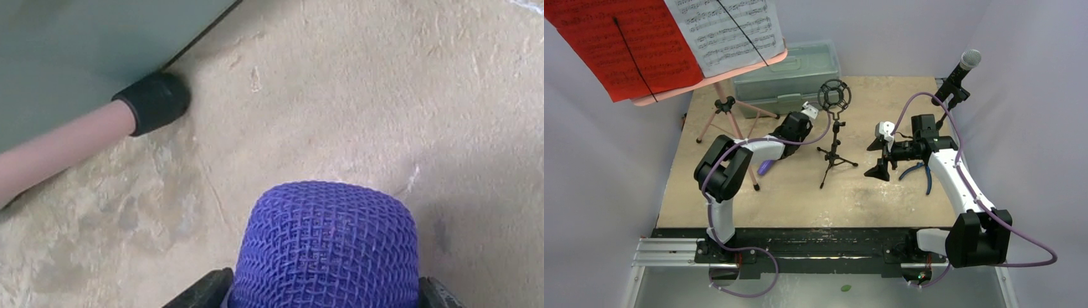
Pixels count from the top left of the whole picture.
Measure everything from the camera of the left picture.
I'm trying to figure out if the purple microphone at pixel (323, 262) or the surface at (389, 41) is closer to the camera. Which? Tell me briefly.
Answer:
Pretty sure it's the purple microphone at pixel (323, 262).
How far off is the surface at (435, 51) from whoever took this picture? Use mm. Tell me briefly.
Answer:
170 mm.
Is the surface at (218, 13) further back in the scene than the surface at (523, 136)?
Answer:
yes
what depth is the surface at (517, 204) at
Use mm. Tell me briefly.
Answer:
I'd say 150 mm.
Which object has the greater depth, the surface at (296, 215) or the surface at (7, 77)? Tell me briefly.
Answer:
It's the surface at (7, 77).
